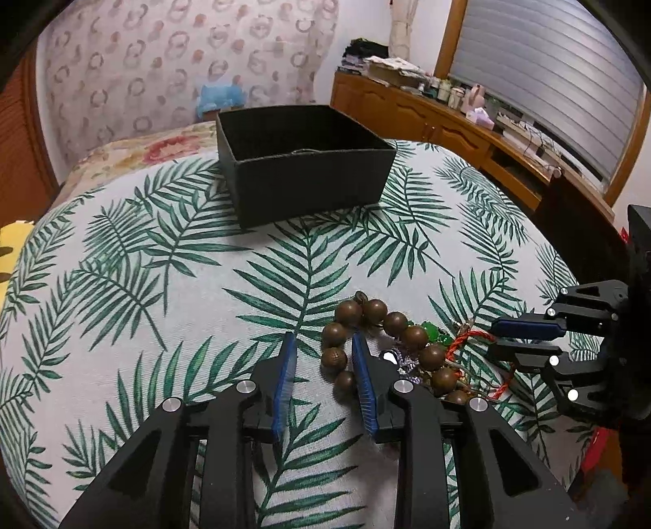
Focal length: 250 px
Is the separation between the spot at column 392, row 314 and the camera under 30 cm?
Yes
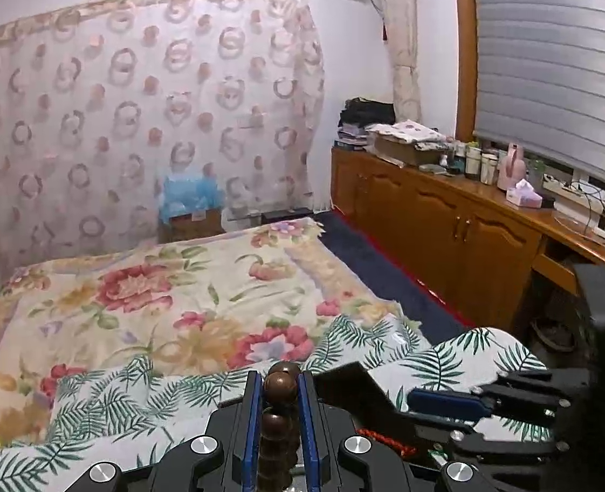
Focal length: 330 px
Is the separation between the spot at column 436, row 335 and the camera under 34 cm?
No
